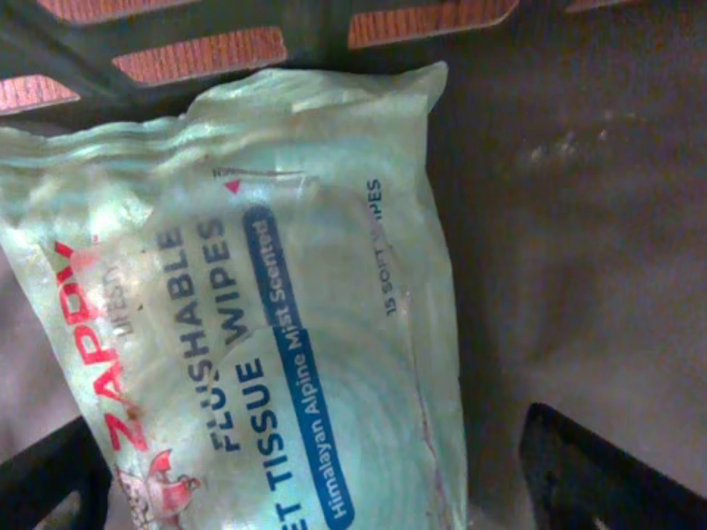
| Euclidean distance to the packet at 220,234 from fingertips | 0.048 metres |
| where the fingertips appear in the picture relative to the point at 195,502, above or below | above |
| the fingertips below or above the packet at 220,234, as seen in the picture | below |
